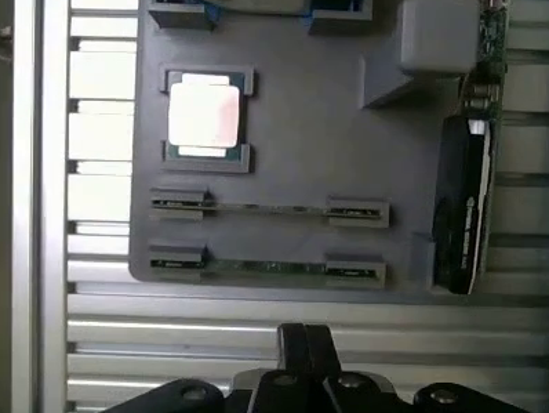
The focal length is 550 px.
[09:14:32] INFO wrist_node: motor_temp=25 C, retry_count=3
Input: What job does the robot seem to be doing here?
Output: handling computer parts in a tray
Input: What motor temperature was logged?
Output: 25 C
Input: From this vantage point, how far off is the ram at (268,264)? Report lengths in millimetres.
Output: 350
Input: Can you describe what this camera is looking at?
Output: A grey tray with moulded holders carries several computer parts, including a shiny square chip, two thin sticks and a black component standing at the right. The tray rests on a ribbed, light metallic surface. The black fingers of a gripper reach in from the bottom edge.
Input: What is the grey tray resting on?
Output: a ribbed metallic surface
